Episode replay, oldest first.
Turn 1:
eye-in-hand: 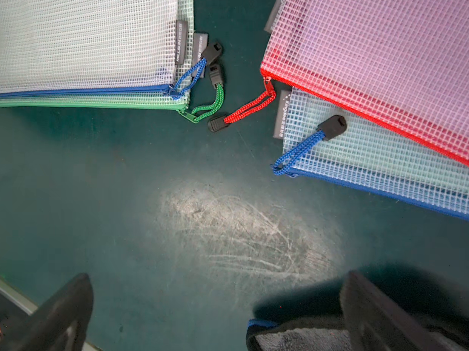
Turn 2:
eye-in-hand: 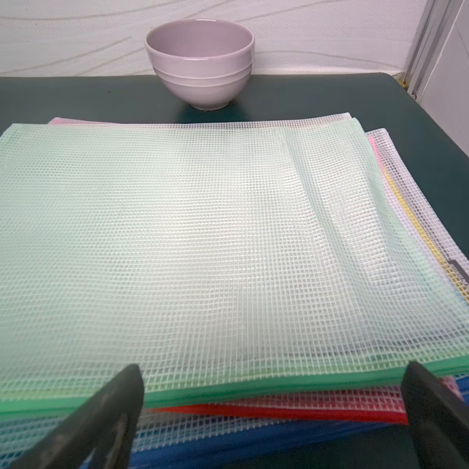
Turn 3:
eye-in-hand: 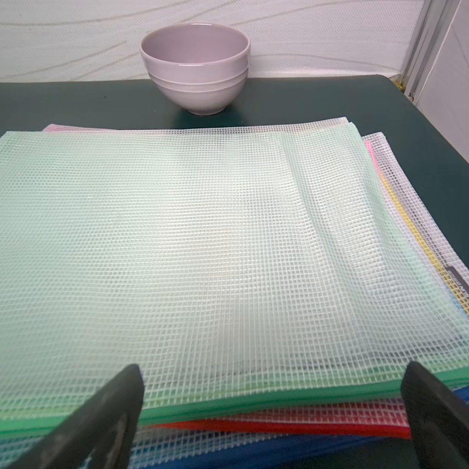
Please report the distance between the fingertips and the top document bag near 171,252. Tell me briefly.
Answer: 5.2 inches in a straight line.
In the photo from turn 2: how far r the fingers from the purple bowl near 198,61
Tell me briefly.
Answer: Around 10.5 inches to the purple bowl near 198,61.
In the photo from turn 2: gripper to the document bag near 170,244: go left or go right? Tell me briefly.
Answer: Easy: left.
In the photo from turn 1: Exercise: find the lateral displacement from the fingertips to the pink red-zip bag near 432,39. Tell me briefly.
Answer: 5.4 inches right, approximately.
